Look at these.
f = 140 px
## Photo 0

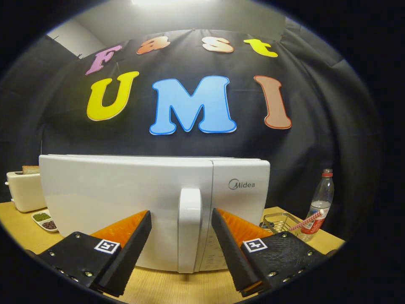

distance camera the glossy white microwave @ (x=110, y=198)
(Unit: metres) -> 0.129 metres
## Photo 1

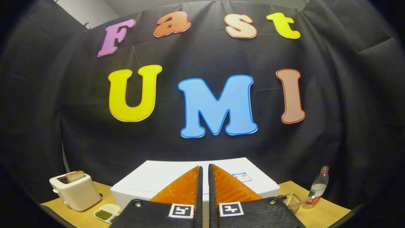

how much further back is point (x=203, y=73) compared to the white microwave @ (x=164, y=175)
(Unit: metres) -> 0.236 metres
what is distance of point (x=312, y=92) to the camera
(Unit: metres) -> 0.578 metres
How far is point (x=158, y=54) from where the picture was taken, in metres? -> 0.645 metres
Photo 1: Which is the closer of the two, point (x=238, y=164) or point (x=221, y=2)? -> Point (x=238, y=164)
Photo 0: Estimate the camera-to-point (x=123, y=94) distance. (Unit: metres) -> 0.514 metres
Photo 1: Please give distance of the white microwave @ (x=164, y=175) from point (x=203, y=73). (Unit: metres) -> 0.490 metres
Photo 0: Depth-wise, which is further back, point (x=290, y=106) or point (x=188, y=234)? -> Point (x=290, y=106)
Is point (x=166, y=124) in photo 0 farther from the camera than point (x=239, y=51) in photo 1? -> No
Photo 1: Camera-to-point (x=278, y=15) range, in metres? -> 0.638 metres
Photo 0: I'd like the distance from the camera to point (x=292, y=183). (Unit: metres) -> 0.505 metres
